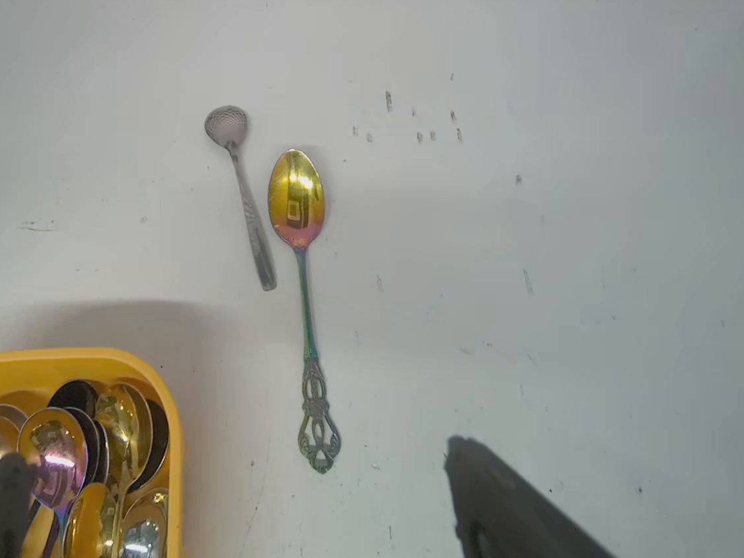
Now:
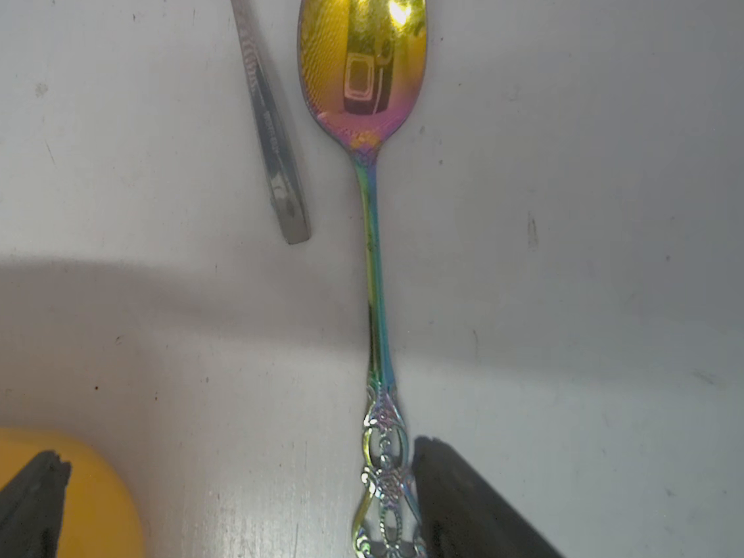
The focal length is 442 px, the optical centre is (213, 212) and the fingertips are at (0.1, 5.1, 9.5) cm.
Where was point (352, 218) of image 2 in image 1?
[295, 277]
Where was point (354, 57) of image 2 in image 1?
[291, 202]
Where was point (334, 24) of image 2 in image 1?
[282, 190]
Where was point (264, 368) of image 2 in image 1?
[251, 354]
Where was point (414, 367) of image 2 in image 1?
[327, 350]
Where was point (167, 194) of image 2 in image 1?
[204, 268]
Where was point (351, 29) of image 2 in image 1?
[289, 192]
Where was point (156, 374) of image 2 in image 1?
[195, 358]
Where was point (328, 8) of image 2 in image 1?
[279, 184]
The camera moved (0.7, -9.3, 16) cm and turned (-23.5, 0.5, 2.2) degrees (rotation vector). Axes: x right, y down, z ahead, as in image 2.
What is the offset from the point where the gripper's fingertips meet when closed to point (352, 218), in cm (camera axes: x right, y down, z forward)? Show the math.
In image 1: (295, 277)
Lens distortion: small
Corrected for the turn = (295, 277) rotated by (23.5, -0.5, -2.2) degrees = (292, 89)
Disparity in y = 89 - 218 = -129 px
Pixels from centre = 89 - 212 = -123 px
Depth = (focal length * move down - pixels from centre * move ahead) / disparity = (442 * (-9.3) - (-123) * 16) / (-129) = (-4110.6 - (-1968)) / (-129) = -2142.6 / (-129) = 16.6 cm
Right of the camera = (x - centre x) * depth / focal length = (352 - 213) * 16.6 / 442 = 5.2 cm
Down from the camera = (y - centre y) * depth / focal length = (218 - 212) * 16.6 / 442 = 0.2 cm
Offset = (right, down, depth) - fingertips = (5.2, 0.2, 16.6) - (0.1, 5.1, 9.5) = (5.1, -4.9, 7.1) cm
Between the fingers? no
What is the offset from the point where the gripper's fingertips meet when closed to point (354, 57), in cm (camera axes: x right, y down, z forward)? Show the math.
In image 1: (291, 202)
Lens distortion: small
Corrected for the turn = (291, 202) rotated by (23.5, -0.5, -2.2) degrees = (291, 5)
Disparity in x = 291 - 354 = -63 px
Pixels from centre = 291 - 213 = 78 px
Depth = (focal length * move right - pixels from centre * move ahead) / disparity = (442 * 0.7 - 78 * 16) / (-63) = (309.4 - 1248) / (-63) = -938.6 / (-63) = 14.9 cm
Right of the camera ≈ 4.7 cm
Down from the camera ≈ -4.9 cm
Offset = (right, down, depth) - fingertips = (4.7, -4.9, 14.9) - (0.1, 5.1, 9.5) = (4.6, -10.0, 5.4) cm
Between the fingers? no
